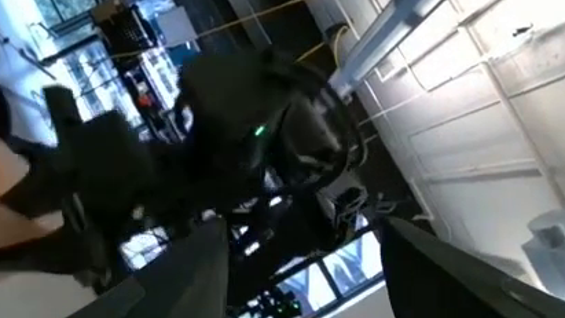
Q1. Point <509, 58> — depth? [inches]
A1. about 116.8 inches

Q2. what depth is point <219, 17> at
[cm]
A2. about 480.6 centimetres

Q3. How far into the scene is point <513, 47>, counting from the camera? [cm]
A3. about 279.2 centimetres

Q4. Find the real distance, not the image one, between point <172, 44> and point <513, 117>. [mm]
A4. about 3020 millimetres

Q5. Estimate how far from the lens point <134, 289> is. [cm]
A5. about 6.8 centimetres

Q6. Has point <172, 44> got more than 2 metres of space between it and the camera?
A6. yes

